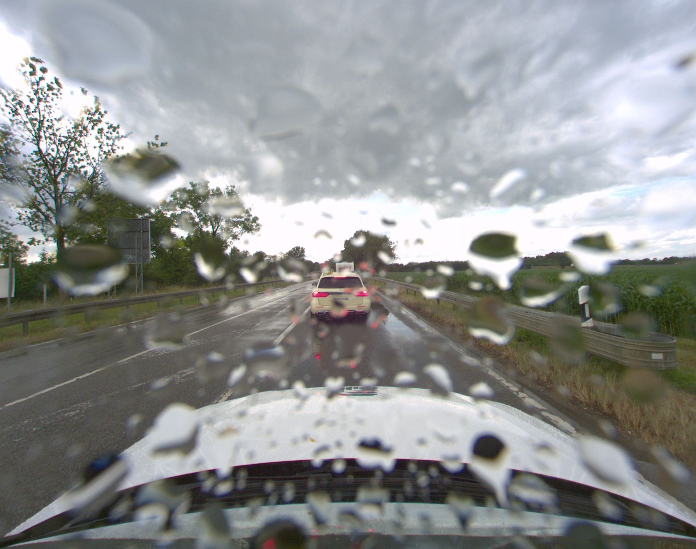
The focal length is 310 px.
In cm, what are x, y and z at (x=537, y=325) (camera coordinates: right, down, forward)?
(321, 85, 534)

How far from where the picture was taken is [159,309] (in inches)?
552

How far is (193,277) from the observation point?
4842 centimetres

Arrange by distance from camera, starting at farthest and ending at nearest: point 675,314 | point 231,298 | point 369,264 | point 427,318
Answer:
point 369,264, point 231,298, point 675,314, point 427,318

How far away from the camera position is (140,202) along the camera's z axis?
19.0 m

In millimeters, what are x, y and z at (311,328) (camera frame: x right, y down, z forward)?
(-1008, 1431, 8578)

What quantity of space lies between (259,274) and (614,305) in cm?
6568

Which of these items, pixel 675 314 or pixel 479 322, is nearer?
pixel 479 322

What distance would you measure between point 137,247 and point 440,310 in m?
18.4

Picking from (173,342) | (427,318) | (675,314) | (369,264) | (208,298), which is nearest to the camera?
(173,342)

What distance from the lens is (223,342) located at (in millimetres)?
6886

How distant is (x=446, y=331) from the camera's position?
7.51 metres

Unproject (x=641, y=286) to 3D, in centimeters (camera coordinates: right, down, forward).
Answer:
(1097, 46, 1176)

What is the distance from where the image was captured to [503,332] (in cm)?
651

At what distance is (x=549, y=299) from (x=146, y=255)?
23907 mm

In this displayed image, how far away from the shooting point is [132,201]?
20.2 m

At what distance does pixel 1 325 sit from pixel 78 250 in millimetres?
32058

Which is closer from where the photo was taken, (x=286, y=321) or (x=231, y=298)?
(x=286, y=321)

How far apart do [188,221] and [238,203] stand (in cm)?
518

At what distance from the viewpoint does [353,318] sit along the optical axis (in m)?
9.38

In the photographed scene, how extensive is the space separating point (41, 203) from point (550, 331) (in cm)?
2235

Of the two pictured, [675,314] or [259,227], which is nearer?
[675,314]

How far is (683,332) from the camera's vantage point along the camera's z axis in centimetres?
985
